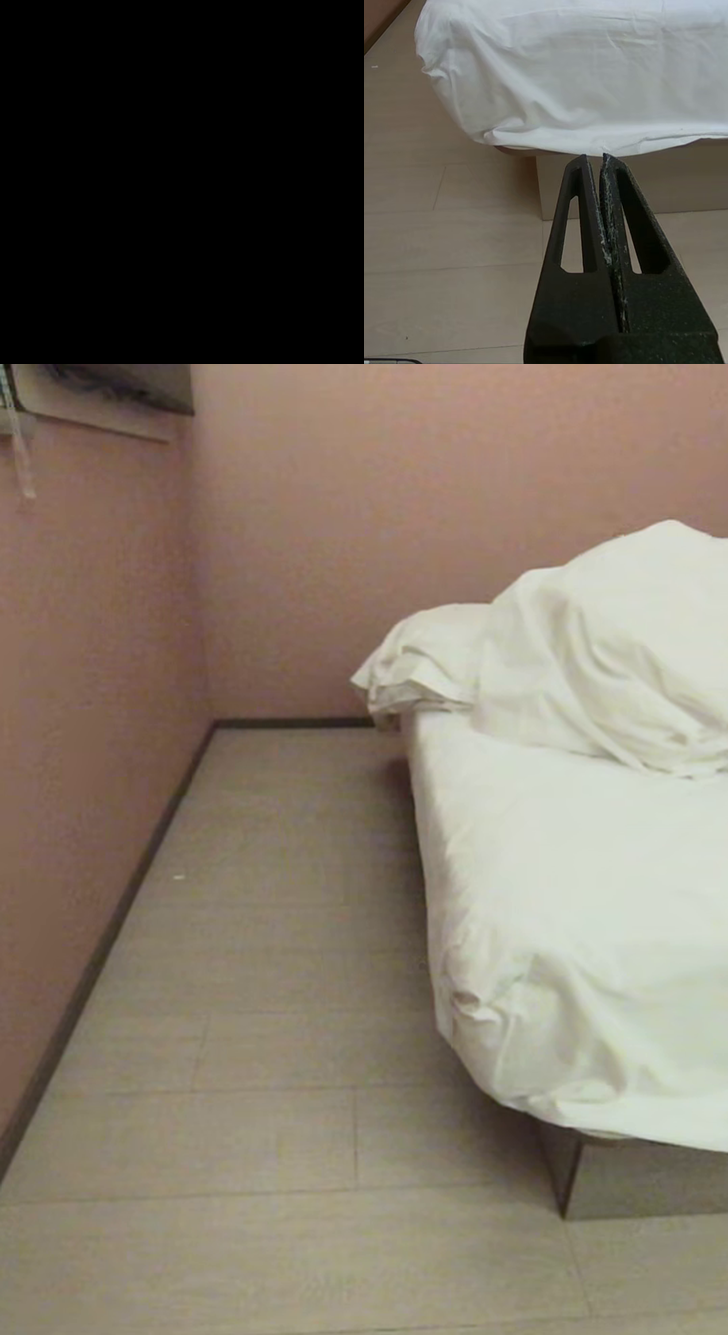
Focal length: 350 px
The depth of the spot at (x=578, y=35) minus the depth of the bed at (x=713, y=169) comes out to -24.8 cm.
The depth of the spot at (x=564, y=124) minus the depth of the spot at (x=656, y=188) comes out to -18.7 cm.
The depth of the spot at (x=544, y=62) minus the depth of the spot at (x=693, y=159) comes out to -19.3 cm.
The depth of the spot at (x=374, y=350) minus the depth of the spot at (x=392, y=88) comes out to -78.3 cm.
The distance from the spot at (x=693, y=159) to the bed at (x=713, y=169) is 6.9 cm.
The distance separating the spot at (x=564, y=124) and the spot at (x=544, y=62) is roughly 12.7 cm.
